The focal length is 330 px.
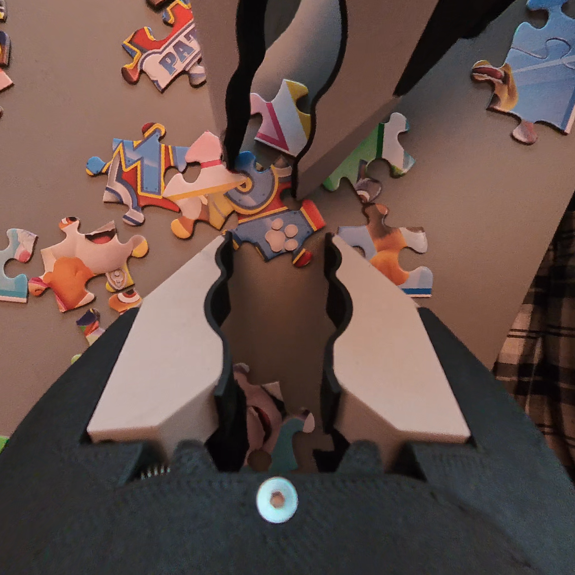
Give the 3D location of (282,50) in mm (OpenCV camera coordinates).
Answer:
(-3, -118, 157)

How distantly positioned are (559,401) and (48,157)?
0.35 meters

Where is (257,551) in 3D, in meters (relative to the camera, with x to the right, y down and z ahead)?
(-0.004, 0.035, 0.046)

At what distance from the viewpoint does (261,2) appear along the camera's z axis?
103mm

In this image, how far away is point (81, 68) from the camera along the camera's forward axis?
15.7 cm

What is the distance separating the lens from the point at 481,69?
0.15m

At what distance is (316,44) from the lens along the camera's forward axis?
0.16 m

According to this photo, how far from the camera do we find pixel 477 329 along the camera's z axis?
0.15 metres

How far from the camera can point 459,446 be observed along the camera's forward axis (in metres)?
0.06

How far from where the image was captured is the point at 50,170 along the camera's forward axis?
0.16 meters

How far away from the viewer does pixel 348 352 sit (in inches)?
3.15

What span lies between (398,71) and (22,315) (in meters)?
0.19

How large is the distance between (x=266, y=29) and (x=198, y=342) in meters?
0.12

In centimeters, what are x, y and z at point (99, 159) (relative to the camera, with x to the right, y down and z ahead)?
(-9.2, -6.3, 15.5)

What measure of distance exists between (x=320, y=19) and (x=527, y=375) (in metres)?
0.28

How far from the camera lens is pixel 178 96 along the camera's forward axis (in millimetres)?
157

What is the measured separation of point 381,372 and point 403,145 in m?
0.12

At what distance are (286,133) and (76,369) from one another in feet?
0.43
